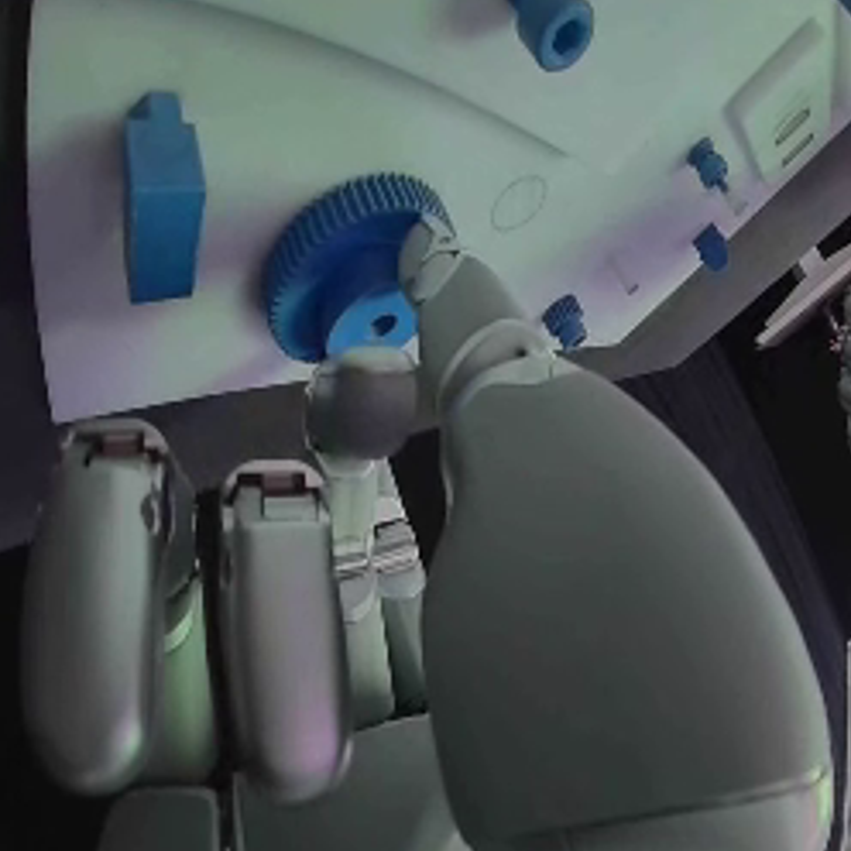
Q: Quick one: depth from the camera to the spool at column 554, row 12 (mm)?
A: 67
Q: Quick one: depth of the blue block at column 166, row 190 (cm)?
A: 5.8
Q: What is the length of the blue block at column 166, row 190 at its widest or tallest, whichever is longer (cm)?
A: 3.1
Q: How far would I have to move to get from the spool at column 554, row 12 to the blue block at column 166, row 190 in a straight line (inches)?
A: 2.7
